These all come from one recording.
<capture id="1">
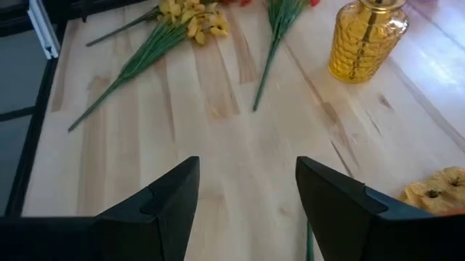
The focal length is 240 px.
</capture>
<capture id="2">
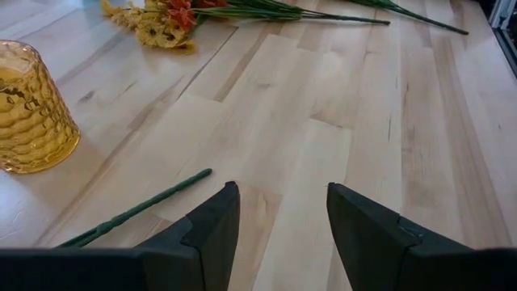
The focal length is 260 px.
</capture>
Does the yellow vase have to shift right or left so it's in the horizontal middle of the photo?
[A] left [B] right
B
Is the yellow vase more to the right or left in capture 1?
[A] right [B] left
A
